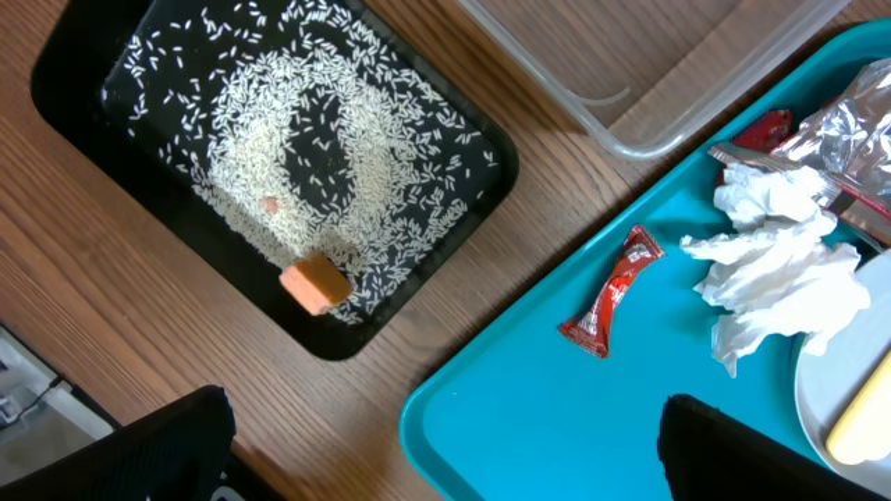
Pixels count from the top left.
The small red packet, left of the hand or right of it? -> right
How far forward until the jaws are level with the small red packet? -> 183 mm
